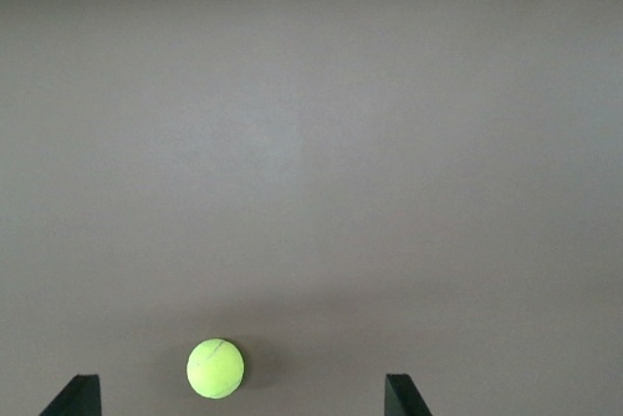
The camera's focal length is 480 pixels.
Query: How wide does the tennis ball at (214, 361) measure?
Result: 6.5 cm
